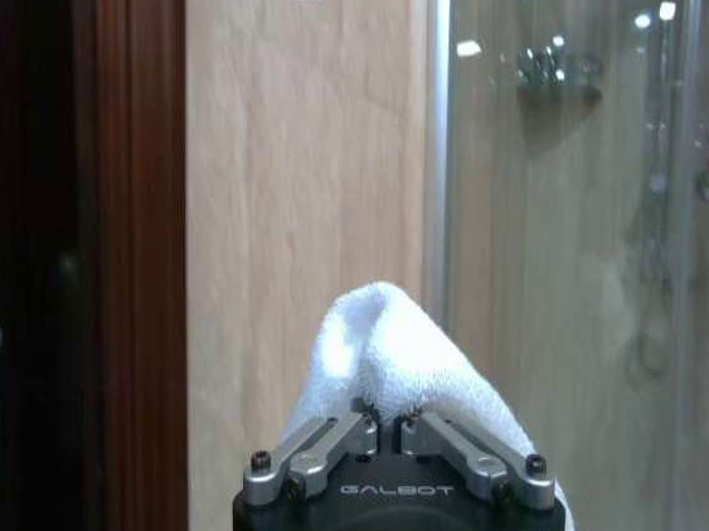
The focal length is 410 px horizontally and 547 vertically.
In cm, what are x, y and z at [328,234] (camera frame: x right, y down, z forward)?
(-3.4, -3.0, 53.0)

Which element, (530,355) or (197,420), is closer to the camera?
(197,420)

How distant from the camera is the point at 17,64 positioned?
337 millimetres

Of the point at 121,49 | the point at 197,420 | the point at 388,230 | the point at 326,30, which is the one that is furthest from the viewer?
the point at 388,230

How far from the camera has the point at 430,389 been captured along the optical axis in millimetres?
176

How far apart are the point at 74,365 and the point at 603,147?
0.689m

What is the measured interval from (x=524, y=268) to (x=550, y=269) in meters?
0.041

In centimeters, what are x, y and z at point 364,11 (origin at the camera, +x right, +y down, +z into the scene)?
(1.4, -26.5, 57.5)

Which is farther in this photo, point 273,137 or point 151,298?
point 273,137

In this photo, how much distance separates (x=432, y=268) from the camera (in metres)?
0.728

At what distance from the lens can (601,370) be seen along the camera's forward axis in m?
0.602

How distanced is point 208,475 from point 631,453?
0.567 meters

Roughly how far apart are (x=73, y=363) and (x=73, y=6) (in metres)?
0.206

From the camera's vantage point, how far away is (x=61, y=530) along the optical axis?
338mm

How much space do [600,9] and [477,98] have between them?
0.660 feet

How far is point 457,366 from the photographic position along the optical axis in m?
0.183

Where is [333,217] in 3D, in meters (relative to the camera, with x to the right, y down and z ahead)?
(-0.028, -0.047, 0.535)

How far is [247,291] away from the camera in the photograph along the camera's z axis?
434 mm

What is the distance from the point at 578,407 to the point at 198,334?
1.821 ft

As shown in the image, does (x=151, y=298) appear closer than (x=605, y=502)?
Yes

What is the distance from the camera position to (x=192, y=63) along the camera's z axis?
379mm

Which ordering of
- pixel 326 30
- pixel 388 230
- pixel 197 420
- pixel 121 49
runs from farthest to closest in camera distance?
1. pixel 388 230
2. pixel 326 30
3. pixel 197 420
4. pixel 121 49

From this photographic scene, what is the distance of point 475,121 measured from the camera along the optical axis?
28.45 inches
